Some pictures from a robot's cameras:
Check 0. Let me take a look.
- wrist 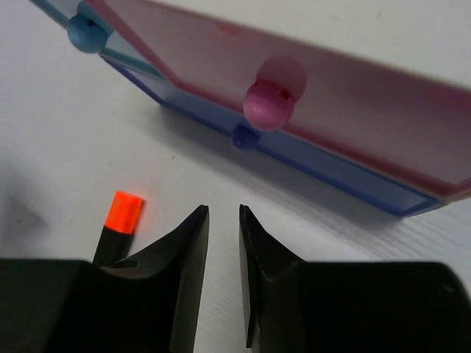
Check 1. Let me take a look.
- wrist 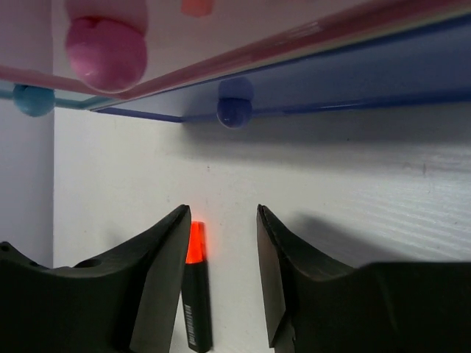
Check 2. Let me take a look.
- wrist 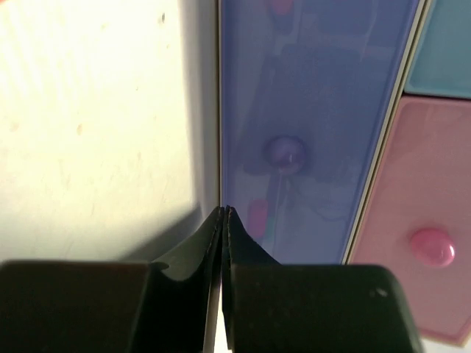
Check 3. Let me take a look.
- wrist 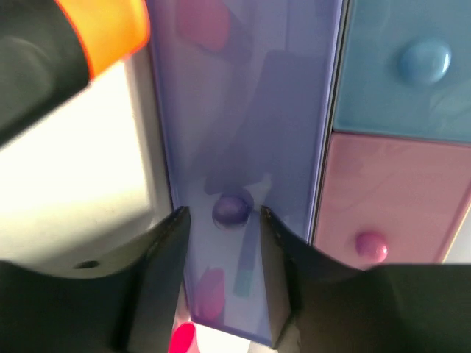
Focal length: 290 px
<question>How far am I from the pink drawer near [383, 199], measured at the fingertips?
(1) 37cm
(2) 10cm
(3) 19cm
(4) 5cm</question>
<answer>2</answer>
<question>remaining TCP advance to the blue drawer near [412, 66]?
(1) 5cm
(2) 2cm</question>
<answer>1</answer>
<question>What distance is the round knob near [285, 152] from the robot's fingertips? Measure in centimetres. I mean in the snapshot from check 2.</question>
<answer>4cm.</answer>
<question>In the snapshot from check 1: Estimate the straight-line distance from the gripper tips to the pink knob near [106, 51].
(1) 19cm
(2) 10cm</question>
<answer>2</answer>
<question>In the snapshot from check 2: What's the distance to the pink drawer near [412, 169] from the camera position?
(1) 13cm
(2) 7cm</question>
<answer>1</answer>
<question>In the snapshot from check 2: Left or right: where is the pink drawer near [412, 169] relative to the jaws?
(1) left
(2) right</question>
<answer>2</answer>
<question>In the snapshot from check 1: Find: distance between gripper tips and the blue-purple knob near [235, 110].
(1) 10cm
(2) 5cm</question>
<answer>2</answer>
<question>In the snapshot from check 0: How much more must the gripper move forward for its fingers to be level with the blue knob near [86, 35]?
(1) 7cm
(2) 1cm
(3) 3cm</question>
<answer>1</answer>
